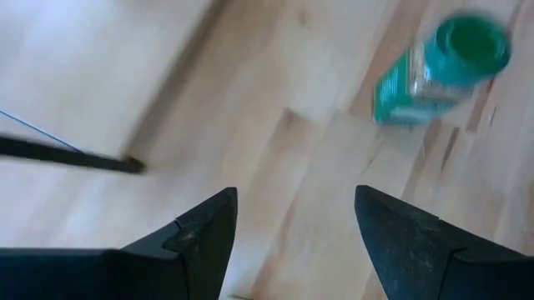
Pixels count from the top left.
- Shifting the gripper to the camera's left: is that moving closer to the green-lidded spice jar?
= no
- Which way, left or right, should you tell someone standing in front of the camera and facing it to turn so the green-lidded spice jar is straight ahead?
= left
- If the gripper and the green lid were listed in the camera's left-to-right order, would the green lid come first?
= no
